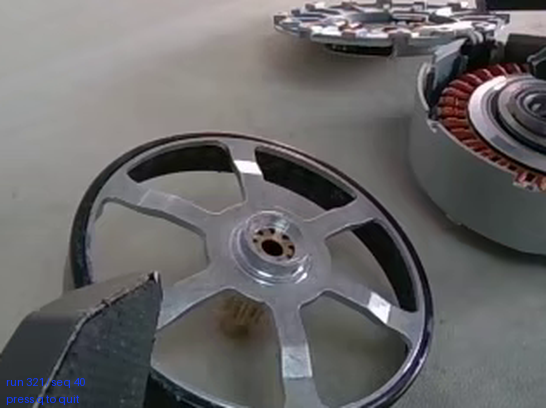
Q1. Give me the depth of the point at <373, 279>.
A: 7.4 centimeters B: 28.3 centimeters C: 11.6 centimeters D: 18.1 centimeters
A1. D

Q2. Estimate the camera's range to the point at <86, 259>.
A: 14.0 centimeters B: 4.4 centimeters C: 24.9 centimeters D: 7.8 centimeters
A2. A

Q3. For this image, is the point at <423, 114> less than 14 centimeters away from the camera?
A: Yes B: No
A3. B

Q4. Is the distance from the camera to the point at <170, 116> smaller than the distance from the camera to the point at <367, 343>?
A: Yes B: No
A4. B

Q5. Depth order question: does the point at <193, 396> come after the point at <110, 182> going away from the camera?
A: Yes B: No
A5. B

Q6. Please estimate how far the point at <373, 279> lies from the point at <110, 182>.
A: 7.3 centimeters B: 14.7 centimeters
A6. A

